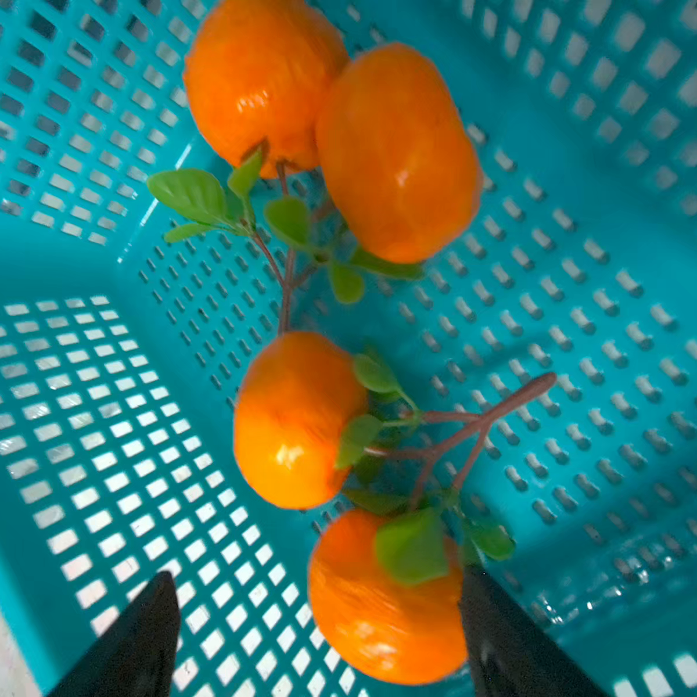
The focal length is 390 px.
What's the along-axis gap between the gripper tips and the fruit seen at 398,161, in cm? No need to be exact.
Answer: Around 6 cm to go.
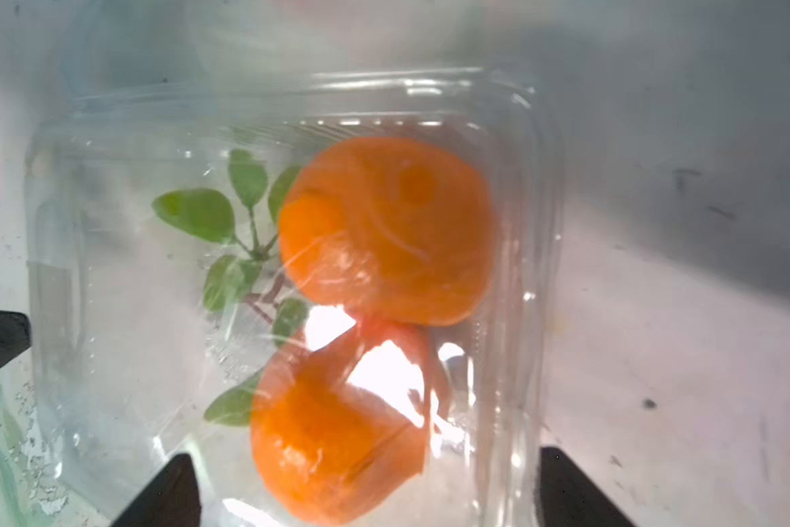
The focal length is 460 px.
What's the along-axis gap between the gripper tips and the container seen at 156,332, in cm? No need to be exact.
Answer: Around 13 cm to go.
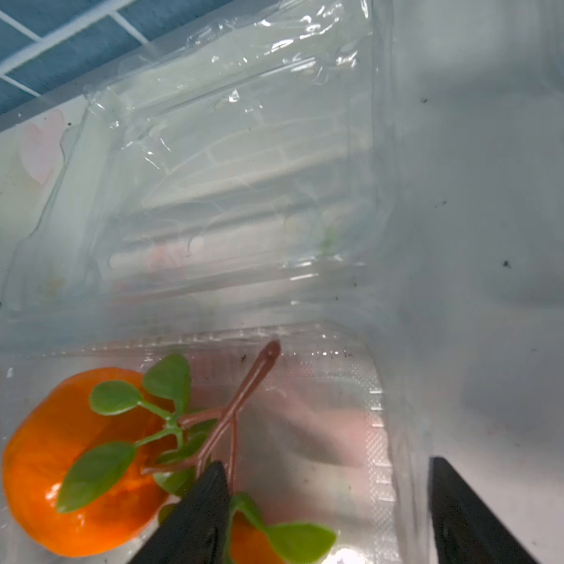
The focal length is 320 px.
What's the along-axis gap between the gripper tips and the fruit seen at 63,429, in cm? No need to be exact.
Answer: Around 2 cm to go.
